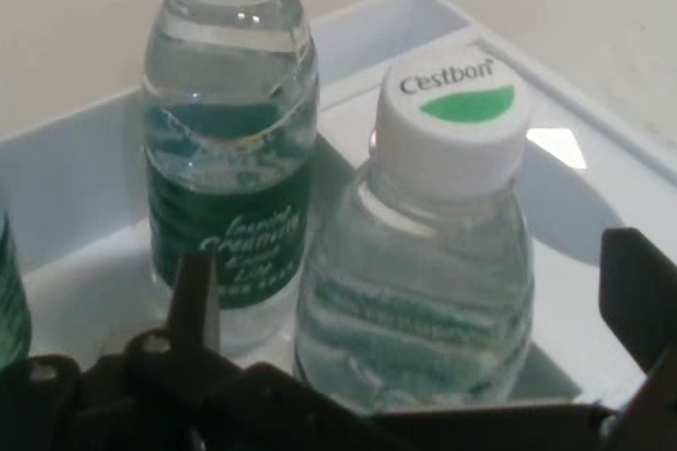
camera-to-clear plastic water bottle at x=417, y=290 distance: 0.20 metres
